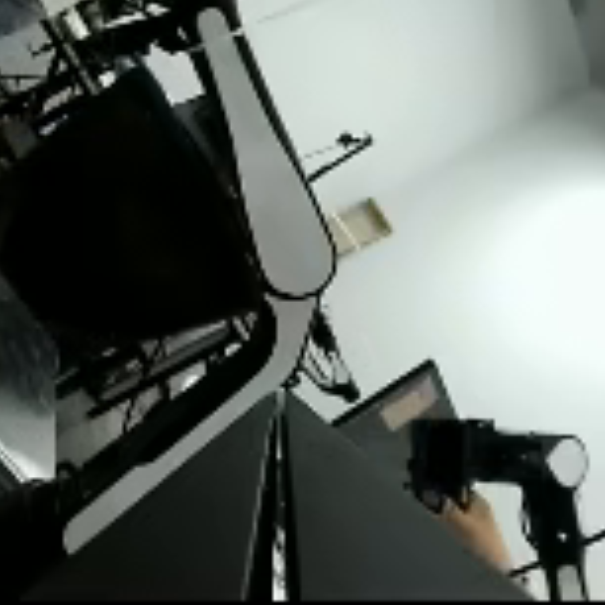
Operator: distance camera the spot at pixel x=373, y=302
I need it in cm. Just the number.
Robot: 534.9
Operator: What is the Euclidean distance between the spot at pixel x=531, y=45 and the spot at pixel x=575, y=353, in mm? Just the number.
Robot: 2288
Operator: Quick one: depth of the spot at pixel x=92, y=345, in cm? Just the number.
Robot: 186.7
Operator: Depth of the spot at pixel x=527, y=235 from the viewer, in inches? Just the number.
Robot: 211.7
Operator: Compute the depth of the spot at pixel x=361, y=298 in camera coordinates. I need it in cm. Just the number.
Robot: 540.1
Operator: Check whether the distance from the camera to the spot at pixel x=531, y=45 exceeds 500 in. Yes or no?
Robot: No.
